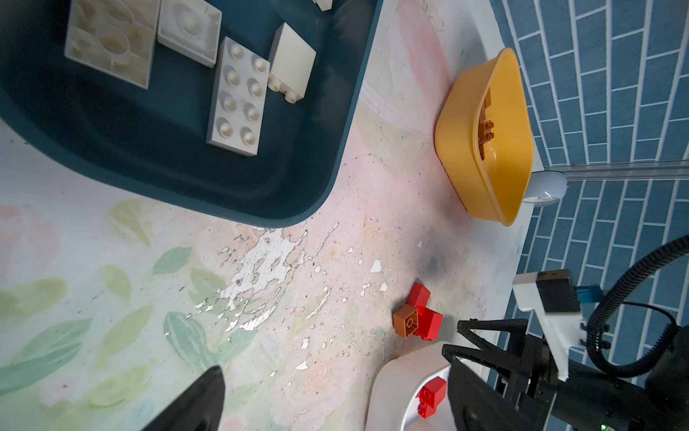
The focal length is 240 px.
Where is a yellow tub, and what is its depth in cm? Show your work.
Pixel: (491, 202)
Edge pixels: (469, 70), (499, 221)
Size in the image = √((499 − 469)² + (221 − 70)²) = 154 px
Actual size ≈ 22.3 cm
Distance from the camera = focal length × actual size / size in the image = 240 × 22.3 / 154 = 34.8 cm
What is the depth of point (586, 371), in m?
0.235
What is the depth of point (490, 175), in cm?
47.2
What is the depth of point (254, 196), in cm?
20.0
